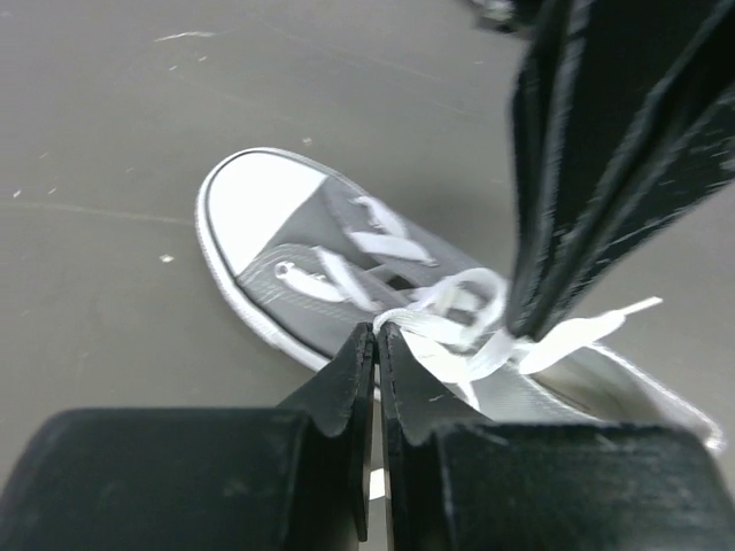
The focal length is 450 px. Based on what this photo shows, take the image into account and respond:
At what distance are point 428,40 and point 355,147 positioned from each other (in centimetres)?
11.3

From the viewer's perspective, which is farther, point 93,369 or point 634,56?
point 93,369

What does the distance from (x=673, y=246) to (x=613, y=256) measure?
205 mm

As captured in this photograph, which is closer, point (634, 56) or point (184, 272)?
point (634, 56)

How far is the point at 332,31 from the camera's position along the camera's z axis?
0.33 meters

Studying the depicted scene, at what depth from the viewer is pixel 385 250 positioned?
0.20m

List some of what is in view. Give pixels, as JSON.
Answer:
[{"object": "laces", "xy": [586, 330]}]

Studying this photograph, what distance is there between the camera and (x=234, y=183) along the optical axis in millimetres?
226

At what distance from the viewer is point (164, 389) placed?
0.23 m

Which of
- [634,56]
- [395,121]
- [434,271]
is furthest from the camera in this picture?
[395,121]

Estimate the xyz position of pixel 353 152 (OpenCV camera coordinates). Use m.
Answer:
(-0.013, -0.080, 0.289)

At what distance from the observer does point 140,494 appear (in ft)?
0.10

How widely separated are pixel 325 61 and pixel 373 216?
169 mm

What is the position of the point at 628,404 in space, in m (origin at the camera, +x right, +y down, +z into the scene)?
(0.112, 0.057, 0.196)

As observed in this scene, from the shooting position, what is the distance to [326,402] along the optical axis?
0.272 ft

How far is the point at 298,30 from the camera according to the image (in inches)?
13.01

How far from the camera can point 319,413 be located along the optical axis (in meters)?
0.08
